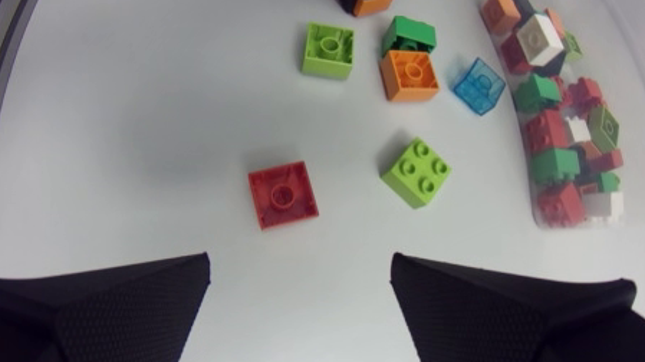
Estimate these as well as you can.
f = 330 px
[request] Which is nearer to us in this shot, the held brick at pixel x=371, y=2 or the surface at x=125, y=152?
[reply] surface at x=125, y=152
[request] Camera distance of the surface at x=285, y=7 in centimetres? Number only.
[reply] 22.8
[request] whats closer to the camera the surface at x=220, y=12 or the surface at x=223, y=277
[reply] surface at x=223, y=277
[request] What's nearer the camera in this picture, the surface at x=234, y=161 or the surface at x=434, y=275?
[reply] surface at x=434, y=275
